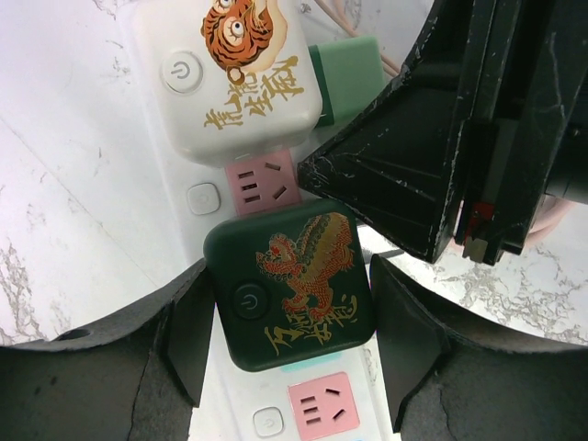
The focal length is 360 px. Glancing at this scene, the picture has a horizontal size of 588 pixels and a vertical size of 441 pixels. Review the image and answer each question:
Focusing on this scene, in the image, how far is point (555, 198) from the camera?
0.723ft

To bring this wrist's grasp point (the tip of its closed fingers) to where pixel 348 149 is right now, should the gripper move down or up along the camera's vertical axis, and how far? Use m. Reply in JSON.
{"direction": "up", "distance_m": 0.049}

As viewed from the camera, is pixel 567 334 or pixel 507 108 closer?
pixel 507 108

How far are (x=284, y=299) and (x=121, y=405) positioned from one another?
68 mm

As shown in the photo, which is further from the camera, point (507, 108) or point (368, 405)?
point (368, 405)

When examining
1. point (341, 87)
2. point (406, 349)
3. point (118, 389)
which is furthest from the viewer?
point (341, 87)

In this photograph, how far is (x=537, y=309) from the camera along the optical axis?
22.9 cm

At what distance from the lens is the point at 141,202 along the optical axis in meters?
0.21

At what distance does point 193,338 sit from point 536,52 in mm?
126

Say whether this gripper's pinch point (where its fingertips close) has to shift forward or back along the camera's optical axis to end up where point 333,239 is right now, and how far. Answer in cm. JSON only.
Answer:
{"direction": "back", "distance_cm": 2.2}

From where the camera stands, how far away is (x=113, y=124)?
20.6 centimetres

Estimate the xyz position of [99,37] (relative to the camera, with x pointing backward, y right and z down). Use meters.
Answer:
(-0.202, -0.113, -0.105)

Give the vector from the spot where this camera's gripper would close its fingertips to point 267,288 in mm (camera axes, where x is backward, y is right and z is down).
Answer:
(22, -9, 5)

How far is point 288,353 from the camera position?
0.429 feet

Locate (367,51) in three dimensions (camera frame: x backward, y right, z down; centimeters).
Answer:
(-18.4, 3.5, -8.7)

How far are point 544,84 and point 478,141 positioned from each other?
2.6 cm

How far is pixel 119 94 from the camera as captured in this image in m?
0.20

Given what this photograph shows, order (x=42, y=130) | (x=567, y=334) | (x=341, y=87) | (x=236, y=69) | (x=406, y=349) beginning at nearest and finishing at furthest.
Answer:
(x=406, y=349)
(x=236, y=69)
(x=341, y=87)
(x=42, y=130)
(x=567, y=334)

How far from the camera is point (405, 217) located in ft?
0.46

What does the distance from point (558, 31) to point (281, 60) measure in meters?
0.08

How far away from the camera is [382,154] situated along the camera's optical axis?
0.14 meters

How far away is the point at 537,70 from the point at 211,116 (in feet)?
0.31

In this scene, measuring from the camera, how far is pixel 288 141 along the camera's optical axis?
0.15 meters

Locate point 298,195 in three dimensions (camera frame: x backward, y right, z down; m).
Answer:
(-0.184, -0.001, -0.014)

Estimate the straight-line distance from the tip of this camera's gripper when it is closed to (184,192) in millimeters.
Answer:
98

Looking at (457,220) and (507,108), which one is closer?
(507,108)

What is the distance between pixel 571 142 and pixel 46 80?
24.9cm
